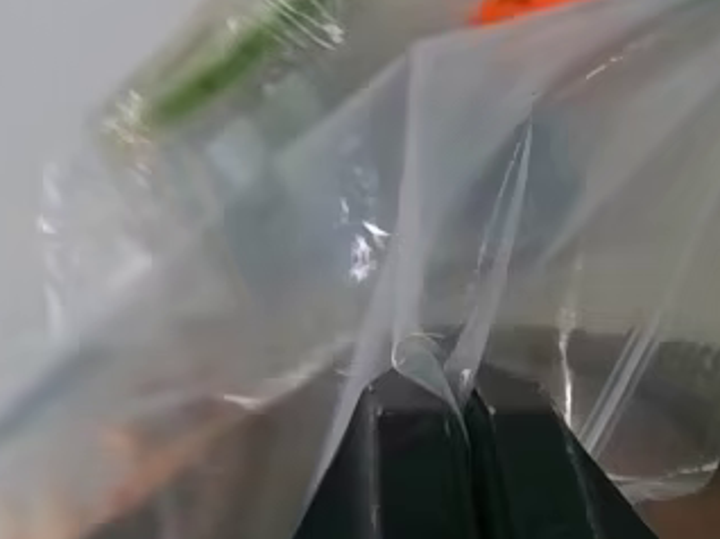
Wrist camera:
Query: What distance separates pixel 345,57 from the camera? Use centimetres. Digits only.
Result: 42.0
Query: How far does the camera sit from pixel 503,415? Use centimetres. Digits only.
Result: 8.0
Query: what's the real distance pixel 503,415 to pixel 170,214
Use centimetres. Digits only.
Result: 31.2
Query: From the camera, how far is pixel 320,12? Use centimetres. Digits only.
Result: 42.7
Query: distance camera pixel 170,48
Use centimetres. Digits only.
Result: 43.6
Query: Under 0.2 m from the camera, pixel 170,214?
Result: no
